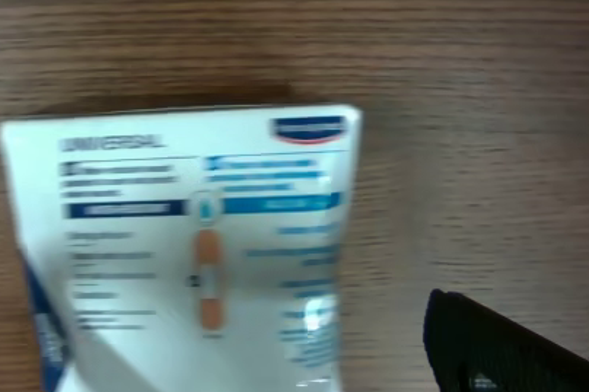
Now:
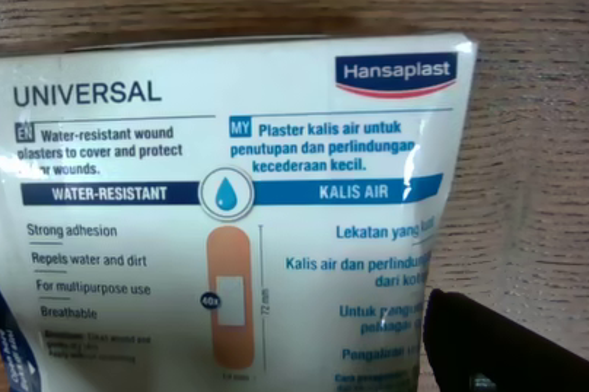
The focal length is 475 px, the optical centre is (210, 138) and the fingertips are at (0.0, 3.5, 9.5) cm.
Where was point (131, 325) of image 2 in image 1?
[141, 302]
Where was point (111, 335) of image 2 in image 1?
[127, 310]
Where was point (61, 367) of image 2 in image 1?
[88, 338]
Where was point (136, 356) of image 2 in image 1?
[144, 325]
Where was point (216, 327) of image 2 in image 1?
[200, 300]
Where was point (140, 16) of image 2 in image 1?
[136, 84]
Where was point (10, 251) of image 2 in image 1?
[55, 252]
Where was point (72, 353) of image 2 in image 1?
[97, 326]
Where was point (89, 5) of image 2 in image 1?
[98, 76]
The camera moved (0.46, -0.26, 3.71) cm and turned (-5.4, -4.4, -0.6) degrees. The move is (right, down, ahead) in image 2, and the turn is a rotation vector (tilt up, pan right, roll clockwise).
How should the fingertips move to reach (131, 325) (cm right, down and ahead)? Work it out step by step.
Same point in image 1: (141, 302)
Lens distortion: small
With the camera's turn undone = (141, 302) rotated by (5.4, 4.4, 0.6) degrees = (178, 252)
Shift in y = 252 - 325 = -73 px
Pixels from centre = 252 - 138 = 114 px
Depth = (focal length × move down - pixels from centre × move ahead) / shift = (475 × (-0.26) - 114 × 3.71) / (-73) = (-123.5 - 422.94) / (-73) = -546.44 / (-73) = 7.5 cm
Right of the camera = (x - centre x) × depth / focal length = (131 - 210) × 7.5 / 475 = -1.2 cm
Down from the camera = (y - centre y) × depth / focal length = (325 - 138) × 7.5 / 475 = 3.0 cm
From the fingertips = (right, down, depth) - fingertips = (-1.2, 3.0, 7.5) - (0.0, 3.5, 9.5) = (-1.2, -0.5, -2.0) cm
Is that point where the fingertips would close? maybe
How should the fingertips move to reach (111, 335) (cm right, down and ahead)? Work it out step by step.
Same point in image 1: (127, 310)
Lens distortion: small
With the camera's turn undone = (127, 310) rotated by (5.4, 4.4, 0.6) degrees = (165, 259)
Shift in y = 259 - 335 = -76 px
Pixels from centre = 259 - 138 = 121 px
Depth = (focal length × move down - pixels from centre × move ahead) / shift = (475 × (-0.26) - 121 × 3.71) / (-76) = (-123.5 - 448.91) / (-76) = -572.41 / (-76) = 7.5 cm
Right of the camera = (x - centre x) × depth / focal length = (111 - 210) × 7.5 / 475 = -1.6 cm
Down from the camera = (y - centre y) × depth / focal length = (335 - 138) × 7.5 / 475 = 3.1 cm
From the fingertips = (right, down, depth) - fingertips = (-1.6, 3.1, 7.5) - (0.0, 3.5, 9.5) = (-1.6, -0.4, -2.0) cm
Is that point where the fingertips would close? maybe
